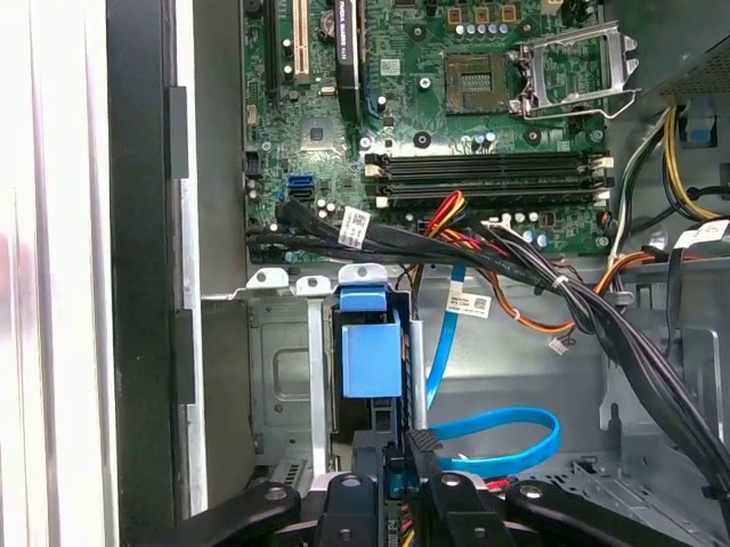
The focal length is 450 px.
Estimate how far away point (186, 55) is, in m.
0.155
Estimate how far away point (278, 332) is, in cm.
31.7
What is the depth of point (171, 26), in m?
0.153
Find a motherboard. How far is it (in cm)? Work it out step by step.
Position in the image: (383, 108)
Edge pixels: (245, 127), (605, 127)
Apparent span = 605 - 245 = 360 px
Physical span ≈ 24.2 cm
Depth = focal length · physical span / apparent span = 450 · 24.2 / 360 = 30.2 cm
